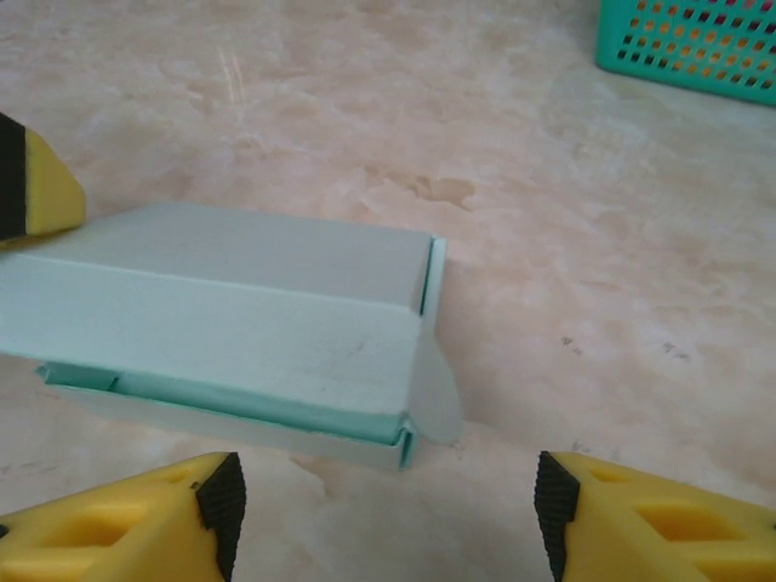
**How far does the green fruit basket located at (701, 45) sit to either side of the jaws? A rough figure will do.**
right 23 cm

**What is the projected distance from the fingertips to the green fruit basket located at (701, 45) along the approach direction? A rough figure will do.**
32 cm

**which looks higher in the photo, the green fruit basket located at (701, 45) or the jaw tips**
the green fruit basket located at (701, 45)

